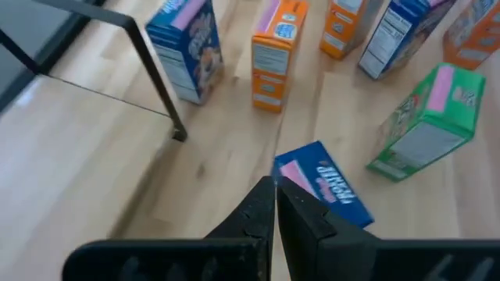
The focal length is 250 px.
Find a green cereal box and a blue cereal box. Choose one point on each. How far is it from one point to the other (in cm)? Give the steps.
Green cereal box: at (430, 126), depth ≈ 21.2 cm
Blue cereal box: at (181, 28), depth ≈ 25.0 cm
Offset across the image ≈ 24.2 cm
Depth offset = 25.0 - 21.2 = 3.8 cm
Straight-line distance = √(offset across the image² + depth offset²) = √(24.2² + 3.8²) = 24.5 cm
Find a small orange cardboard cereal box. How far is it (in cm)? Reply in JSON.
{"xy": [351, 14], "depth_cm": 32.7}
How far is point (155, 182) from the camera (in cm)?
30.7
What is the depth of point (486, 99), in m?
0.364
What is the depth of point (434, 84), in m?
0.222
